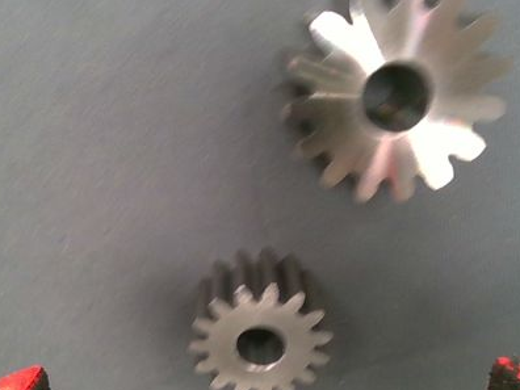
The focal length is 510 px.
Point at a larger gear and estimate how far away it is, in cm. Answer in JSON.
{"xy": [397, 83], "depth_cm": 12.0}
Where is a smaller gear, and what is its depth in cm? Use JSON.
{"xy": [260, 326], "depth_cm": 16.2}
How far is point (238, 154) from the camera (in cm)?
15.3
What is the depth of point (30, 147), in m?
0.152
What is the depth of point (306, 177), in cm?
15.6
